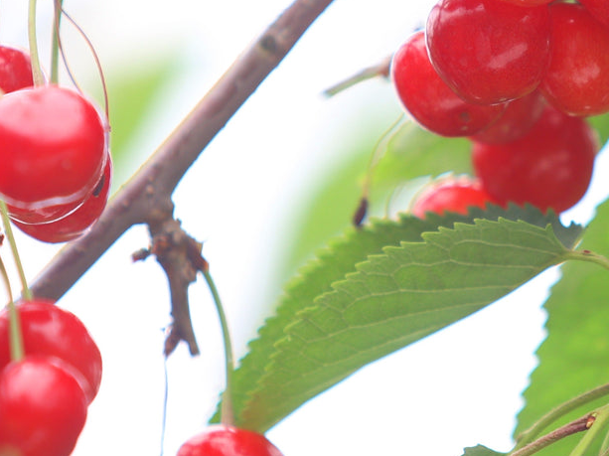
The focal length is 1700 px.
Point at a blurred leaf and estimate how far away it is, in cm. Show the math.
Pixel: (385, 300)
Endpoints: (233, 383), (546, 214)
Apparent span = sqrt((546 - 233)^2 + (383 - 214)^2) = 356 px
Real span ≈ 6.6 cm
Depth = focal length * real span / apparent span = 1700 * 6.6 / 356 = 31.5 cm
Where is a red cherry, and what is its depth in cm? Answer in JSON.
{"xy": [42, 145], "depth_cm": 25.3}
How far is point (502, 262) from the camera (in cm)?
30.5
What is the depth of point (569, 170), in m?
0.399
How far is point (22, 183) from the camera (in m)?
0.254
